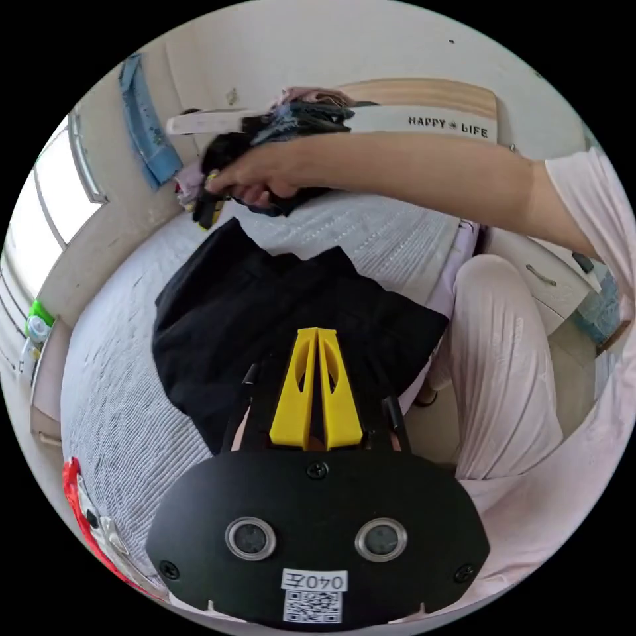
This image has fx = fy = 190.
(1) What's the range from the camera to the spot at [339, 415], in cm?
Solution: 6.9 centimetres
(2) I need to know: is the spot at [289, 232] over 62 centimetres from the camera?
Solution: no
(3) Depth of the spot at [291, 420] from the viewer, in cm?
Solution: 6.7 centimetres
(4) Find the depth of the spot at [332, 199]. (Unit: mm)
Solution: 606 millimetres
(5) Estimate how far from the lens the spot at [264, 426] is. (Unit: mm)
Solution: 63 millimetres
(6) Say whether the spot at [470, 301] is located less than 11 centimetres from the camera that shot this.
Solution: no
